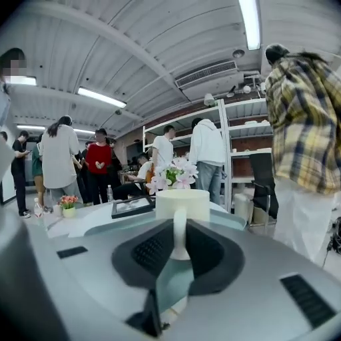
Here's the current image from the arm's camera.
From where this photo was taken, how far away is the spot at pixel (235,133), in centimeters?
166.9 centimeters
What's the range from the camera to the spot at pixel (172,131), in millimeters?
1802 millimeters
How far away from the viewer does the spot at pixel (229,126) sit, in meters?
2.003 meters
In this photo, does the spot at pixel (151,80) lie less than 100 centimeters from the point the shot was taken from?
no
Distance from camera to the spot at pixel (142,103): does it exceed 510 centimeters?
no
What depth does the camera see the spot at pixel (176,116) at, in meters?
2.960 meters
